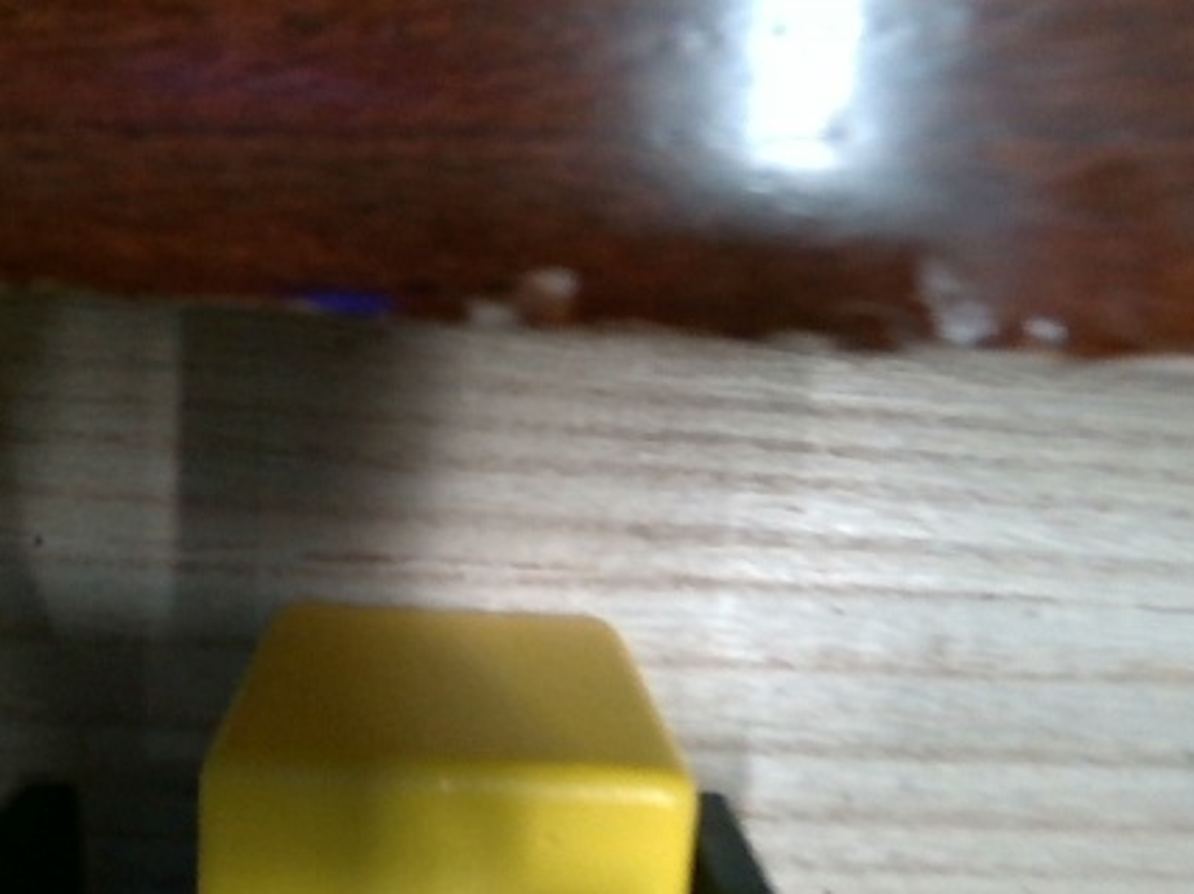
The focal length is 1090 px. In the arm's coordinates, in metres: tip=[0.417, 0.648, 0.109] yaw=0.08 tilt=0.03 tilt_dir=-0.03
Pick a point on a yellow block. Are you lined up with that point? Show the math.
Yellow block: pixel (437, 847)
Spot straight below the gripper: (386, 825)
Gap right in the picture ≈ 0.007 m
Gap up in the picture ≈ 0.025 m (measured parallel to the ground, though from here the point appears below the landing spot)
Picture right, in the arm's axes = (cos(yaw), sin(yaw)) = (cos(0.08), sin(0.08)) = (0.997, 0.080)
Picture up, in the arm's axes = (-sin(yaw), cos(yaw)) = (-0.080, 0.997)
Move = gap right × picture right + gap up × picture up = 0.007 × (0.997, 0.080) + 0.025 × (-0.080, 0.997) = (0.005, 0.025) m
New position = tip + move = (0.417, 0.648) + (0.005, 0.025) = (0.422, 0.673) m
Distance to move = √(0.005² + 0.025²) = 0.025 m
Lined up (within 0.02 m)? 0.025 ≥ 0.02, so no
